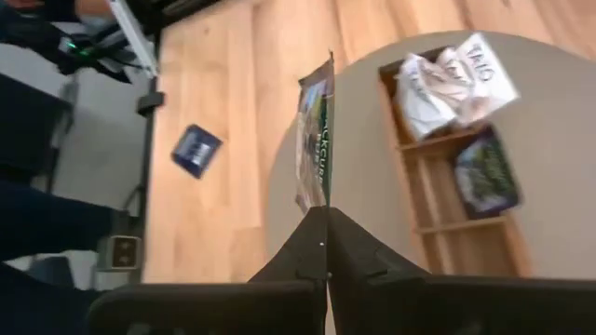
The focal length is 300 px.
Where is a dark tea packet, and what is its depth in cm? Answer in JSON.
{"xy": [485, 180], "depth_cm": 24.2}
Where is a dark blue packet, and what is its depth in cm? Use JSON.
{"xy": [197, 147], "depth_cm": 44.8}
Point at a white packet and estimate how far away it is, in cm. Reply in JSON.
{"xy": [429, 114], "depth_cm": 26.3}
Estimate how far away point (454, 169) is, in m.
0.289
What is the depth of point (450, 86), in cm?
25.4
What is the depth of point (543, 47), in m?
0.305
